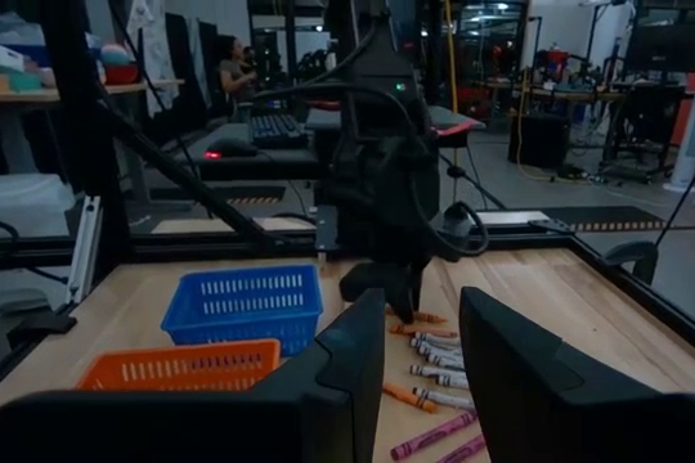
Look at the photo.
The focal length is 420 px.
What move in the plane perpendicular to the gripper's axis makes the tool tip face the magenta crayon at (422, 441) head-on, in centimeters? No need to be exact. right: 2, down: 22
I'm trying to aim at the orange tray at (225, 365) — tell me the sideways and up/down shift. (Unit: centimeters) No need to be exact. left: 15, down: 19
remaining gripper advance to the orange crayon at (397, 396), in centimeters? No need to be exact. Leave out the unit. 21
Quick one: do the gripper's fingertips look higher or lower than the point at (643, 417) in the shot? higher
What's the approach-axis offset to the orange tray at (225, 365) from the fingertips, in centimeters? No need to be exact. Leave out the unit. 21
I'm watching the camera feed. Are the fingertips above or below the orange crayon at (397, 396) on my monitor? above
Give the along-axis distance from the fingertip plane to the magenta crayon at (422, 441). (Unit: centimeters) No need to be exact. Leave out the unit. 16
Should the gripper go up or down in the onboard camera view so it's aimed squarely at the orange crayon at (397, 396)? down
